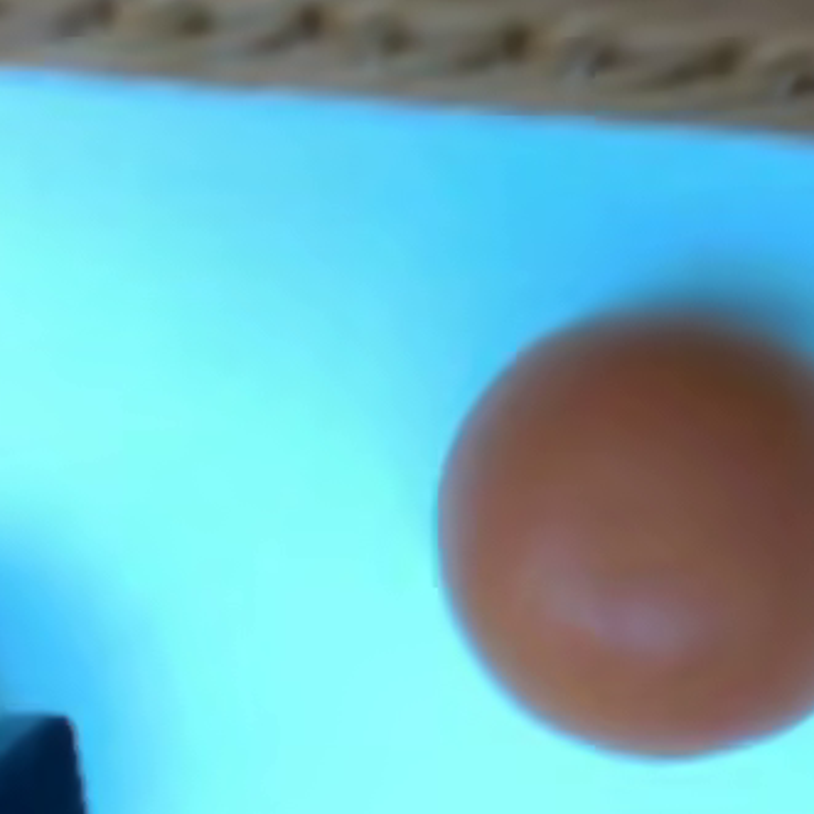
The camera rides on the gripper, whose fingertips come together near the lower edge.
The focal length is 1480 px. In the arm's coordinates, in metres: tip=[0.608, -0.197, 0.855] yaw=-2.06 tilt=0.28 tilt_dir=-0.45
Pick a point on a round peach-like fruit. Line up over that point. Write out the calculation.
Round peach-like fruit: pixel (667, 529)
Spot straight below the gripper: (635, 575)
Offset right in the picture: about 0.005 m
Offset up in the picture: about 0.006 m
Picture right, in the arm's axes = (cos(yaw), sin(yaw)) = (cos(-2.06), sin(-2.06)) = (-0.470, -0.883)
Picture up, in the arm's axes = (-sin(yaw), cos(yaw)) = (0.883, -0.470)
Move = offset right * picture right + offset up * picture up = 0.005 * (-0.470, -0.883) + 0.006 * (0.883, -0.470) = (0.003, -0.007) m
Goal = tip + move = (0.608, -0.197) + (0.003, -0.007) = (0.611, -0.204) m
Distance to move = sqrt(0.003^2 + (-0.007)^2) = 0.008 m
Lined up before the move (within 0.02 m)? 0.008 < 0.02, so yes
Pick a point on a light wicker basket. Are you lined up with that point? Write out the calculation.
Light wicker basket: pixel (596, 35)
Spot straight below the gripper: (635, 575)
Offset right in the picture: about -0.005 m
Offset up in the picture: about 0.067 m
Picture right, in the arm's axes = (cos(yaw), sin(yaw)) = (cos(-2.06), sin(-2.06)) = (-0.470, -0.883)
Picture up, in the arm's axes = (-sin(yaw), cos(yaw)) = (0.883, -0.470)
Move = offset right * picture right + offset up * picture up = -0.005 * (-0.470, -0.883) + 0.067 * (0.883, -0.470) = (0.062, -0.027) m
Goal = tip + move = (0.608, -0.197) + (0.062, -0.027) = (0.670, -0.224) m
Distance to move = sqrt(0.062^2 + (-0.027)^2) = 0.068 m
Lined up (within 0.02 m)? 0.068 >= 0.02, so no
